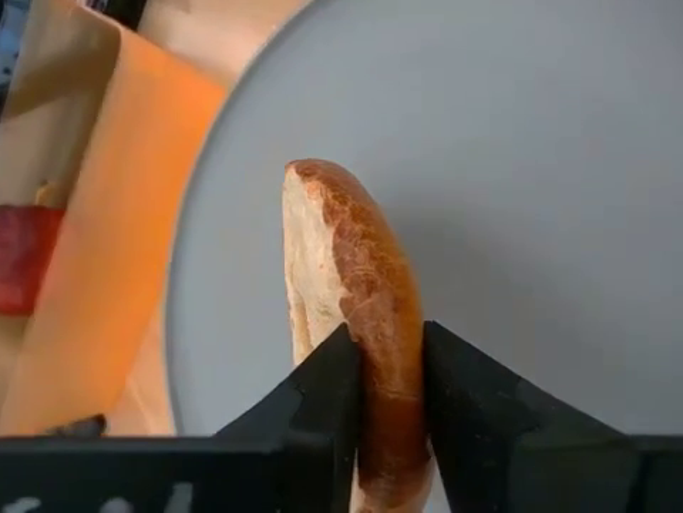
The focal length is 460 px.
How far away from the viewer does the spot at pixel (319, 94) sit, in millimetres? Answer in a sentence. The range from the camera to the spot at pixel (319, 94) is 204 mm.
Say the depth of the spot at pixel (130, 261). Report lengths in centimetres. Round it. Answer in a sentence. The z-distance from the camera to the spot at pixel (130, 261) is 27 cm.
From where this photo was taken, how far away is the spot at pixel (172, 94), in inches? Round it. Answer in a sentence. The distance from the camera to the spot at pixel (172, 94) is 10 in.
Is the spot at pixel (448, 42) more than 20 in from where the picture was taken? no
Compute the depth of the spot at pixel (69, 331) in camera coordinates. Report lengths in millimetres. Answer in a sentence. The spot at pixel (69, 331) lies at roughly 269 mm from the camera.
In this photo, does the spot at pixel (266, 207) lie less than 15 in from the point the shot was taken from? yes
